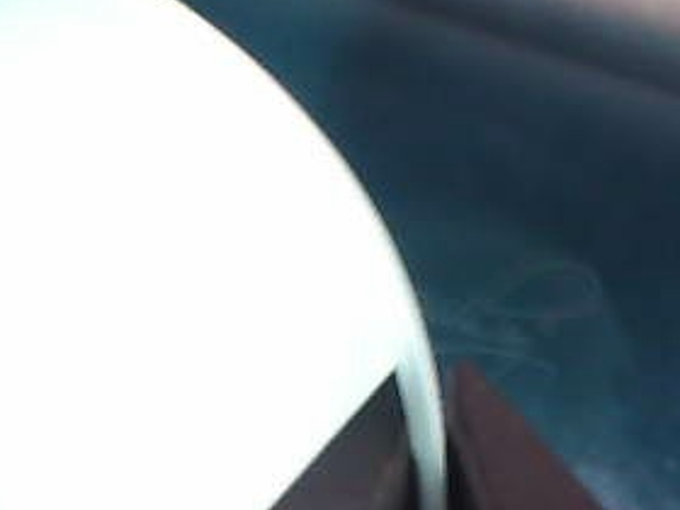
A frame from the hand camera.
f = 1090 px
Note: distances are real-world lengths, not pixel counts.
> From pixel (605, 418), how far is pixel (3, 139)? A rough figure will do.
14 centimeters
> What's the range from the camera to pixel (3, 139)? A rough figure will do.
16 centimeters
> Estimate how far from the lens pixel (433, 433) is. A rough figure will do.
11 centimeters
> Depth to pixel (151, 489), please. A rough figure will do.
17 centimeters
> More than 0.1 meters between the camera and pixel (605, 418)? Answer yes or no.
yes
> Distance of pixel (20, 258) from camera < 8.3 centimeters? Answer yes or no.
no
